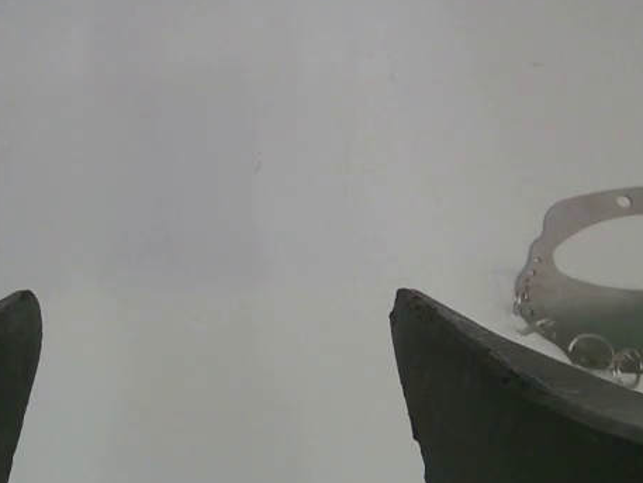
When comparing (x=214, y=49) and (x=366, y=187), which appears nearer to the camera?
(x=366, y=187)

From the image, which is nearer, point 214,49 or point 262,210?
point 262,210

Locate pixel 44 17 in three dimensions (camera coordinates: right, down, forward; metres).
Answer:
(-0.229, -0.186, 0.468)

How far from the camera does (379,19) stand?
484 mm

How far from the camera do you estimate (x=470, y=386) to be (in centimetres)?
10.9

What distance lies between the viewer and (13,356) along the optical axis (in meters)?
0.121

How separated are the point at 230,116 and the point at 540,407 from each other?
379mm

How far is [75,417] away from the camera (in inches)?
13.23

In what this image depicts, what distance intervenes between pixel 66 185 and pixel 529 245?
31.0 cm

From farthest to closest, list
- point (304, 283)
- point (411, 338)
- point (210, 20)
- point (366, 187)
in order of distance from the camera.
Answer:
point (210, 20) > point (366, 187) > point (304, 283) > point (411, 338)

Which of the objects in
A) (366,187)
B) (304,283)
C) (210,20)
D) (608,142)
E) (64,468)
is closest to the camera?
(64,468)

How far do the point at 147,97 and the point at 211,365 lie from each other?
0.210 metres

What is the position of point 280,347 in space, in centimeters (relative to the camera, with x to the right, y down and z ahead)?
(-2.6, 6.3, 36.5)

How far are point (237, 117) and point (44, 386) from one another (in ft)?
0.741

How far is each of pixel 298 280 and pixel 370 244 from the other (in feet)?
0.173

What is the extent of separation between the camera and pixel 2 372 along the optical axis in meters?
0.114

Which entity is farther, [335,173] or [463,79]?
[463,79]

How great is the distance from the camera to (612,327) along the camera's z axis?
385 millimetres

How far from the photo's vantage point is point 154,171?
1.349 ft

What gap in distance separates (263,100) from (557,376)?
1.230 feet

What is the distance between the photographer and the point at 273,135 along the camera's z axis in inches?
16.96

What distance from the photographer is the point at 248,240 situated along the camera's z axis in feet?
1.291

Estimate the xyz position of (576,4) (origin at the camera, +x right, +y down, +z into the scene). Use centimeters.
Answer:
(19.3, -18.3, 49.9)
